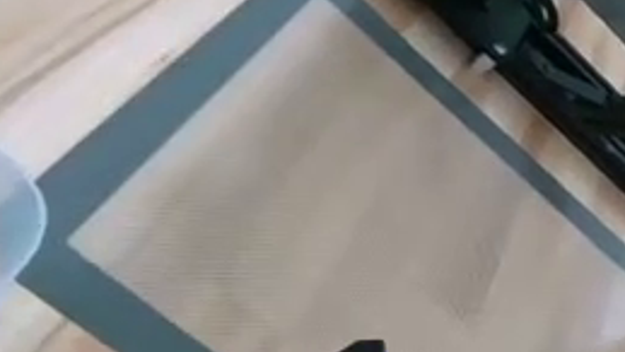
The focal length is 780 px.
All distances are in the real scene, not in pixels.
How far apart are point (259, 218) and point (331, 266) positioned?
1.75 inches

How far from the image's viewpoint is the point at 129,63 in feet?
1.363

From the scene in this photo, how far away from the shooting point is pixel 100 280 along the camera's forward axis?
347 millimetres

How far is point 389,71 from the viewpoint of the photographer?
1.690ft

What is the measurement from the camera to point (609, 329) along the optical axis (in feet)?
1.615

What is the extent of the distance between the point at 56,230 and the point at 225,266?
0.241 feet

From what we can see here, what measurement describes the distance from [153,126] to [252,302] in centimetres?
9.9

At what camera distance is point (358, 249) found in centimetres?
42.4

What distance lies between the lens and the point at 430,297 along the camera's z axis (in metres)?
0.431

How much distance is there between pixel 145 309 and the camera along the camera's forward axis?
0.349 metres

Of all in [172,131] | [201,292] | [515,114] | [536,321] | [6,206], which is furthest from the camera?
[515,114]

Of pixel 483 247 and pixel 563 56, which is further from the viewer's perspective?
pixel 563 56

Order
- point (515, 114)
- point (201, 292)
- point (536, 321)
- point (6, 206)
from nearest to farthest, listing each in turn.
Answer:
1. point (6, 206)
2. point (201, 292)
3. point (536, 321)
4. point (515, 114)

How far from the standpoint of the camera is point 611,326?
1.625 ft

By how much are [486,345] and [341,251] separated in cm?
10.1

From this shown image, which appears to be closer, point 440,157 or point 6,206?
point 6,206

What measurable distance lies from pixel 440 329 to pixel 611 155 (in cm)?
24.7

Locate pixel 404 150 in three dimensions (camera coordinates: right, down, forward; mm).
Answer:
(58, -15, 484)

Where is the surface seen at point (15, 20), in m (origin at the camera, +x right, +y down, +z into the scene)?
(-0.132, -0.070, 0.397)

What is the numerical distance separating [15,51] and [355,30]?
0.690 ft

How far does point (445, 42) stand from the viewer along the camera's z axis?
56.5 centimetres

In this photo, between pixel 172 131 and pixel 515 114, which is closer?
pixel 172 131

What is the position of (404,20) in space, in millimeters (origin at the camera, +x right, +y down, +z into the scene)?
(65, -107, 551)
